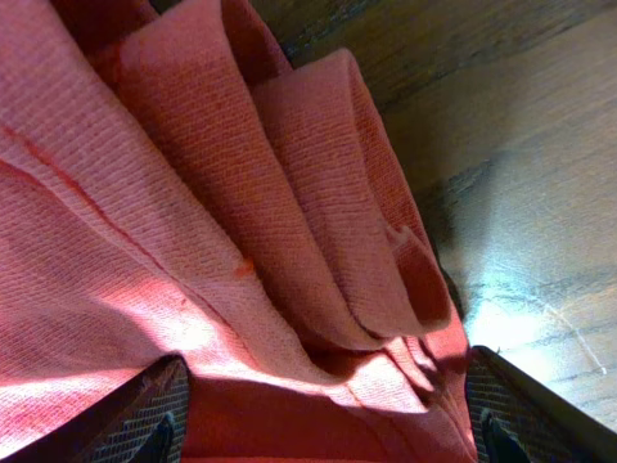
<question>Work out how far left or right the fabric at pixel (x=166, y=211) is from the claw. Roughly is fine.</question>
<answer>Left: 2 cm</answer>
